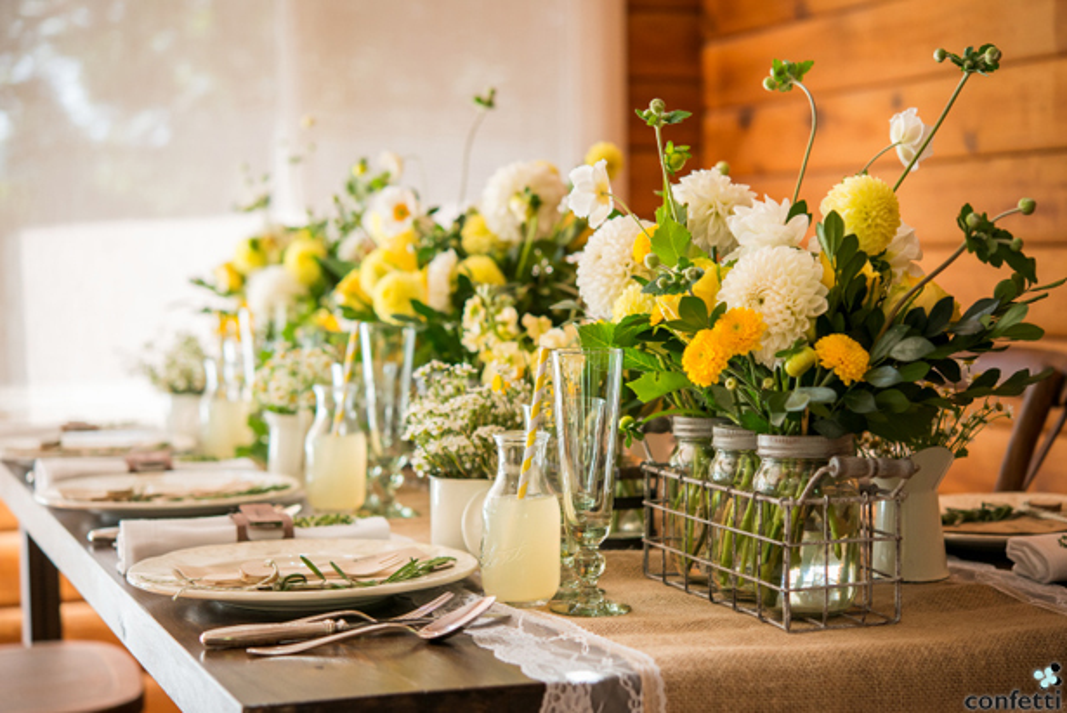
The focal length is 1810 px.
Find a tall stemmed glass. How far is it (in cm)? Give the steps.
Position in the image: (587, 464)
Endpoints: (587, 349), (587, 613)
Size in pixels = 613 − 349 = 264 px
Real size ≈ 19.8 cm
Depth = focal length × real size ÷ size in pixels = 1810 × 19.8 ÷ 264 = 135.8 cm
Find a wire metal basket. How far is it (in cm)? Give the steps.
Position in the image: (781, 549)
Endpoints: (646, 535), (899, 559)
Size in pixels = √((899 − 646)² + (559 − 535)²) = 254 px
Real size ≈ 18.6 cm
Depth = focal length × real size ÷ size in pixels = 1810 × 18.6 ÷ 254 = 132.5 cm
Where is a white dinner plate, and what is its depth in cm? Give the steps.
Position in the image: (287, 550)
Endpoints: (127, 575), (474, 568)
Size in pixels = √((474 − 127)² + (575 − 568)²) = 347 px
Real size ≈ 27.2 cm
Depth = focal length × real size ÷ size in pixels = 1810 × 27.2 ÷ 347 = 141.9 cm
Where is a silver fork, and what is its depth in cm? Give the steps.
Position in the image: (307, 627)
Endpoints: (200, 642), (451, 597)
Size in pixels = √((451 − 200)² + (642 − 597)²) = 255 px
Real size ≈ 17.5 cm
Depth = focal length × real size ÷ size in pixels = 1810 × 17.5 ÷ 255 = 124.2 cm
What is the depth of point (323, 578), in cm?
134.4
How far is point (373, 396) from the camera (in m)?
1.865
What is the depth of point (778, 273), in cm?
128.5
